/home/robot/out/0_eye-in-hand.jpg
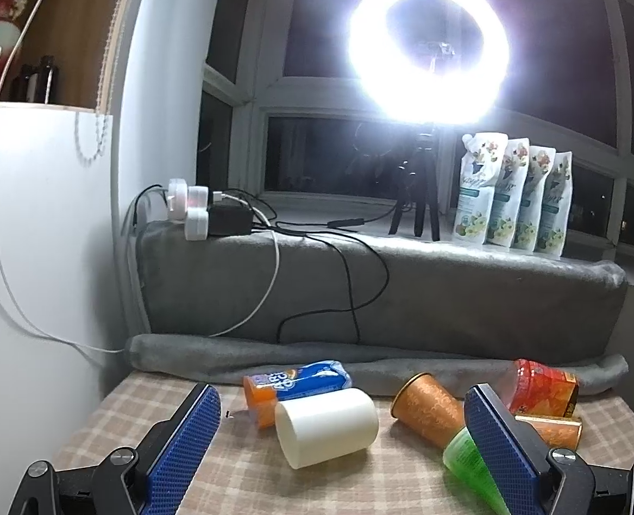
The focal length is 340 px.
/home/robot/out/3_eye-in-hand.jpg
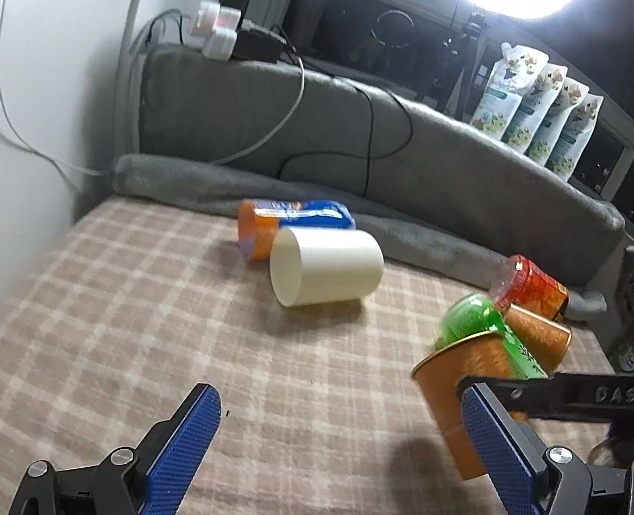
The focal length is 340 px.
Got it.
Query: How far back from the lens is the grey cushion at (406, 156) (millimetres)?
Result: 415
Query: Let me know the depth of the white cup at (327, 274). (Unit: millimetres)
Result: 290
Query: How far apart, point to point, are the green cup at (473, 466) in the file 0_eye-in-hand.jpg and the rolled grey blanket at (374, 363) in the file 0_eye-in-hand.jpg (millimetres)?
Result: 203
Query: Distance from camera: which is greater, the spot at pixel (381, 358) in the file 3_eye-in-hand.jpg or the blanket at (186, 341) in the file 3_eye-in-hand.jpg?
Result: spot at pixel (381, 358) in the file 3_eye-in-hand.jpg
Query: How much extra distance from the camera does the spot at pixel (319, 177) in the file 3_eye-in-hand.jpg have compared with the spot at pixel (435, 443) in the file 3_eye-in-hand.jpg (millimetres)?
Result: 218
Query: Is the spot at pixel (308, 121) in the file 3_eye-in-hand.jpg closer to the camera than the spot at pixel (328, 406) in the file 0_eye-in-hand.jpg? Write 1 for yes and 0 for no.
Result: 0
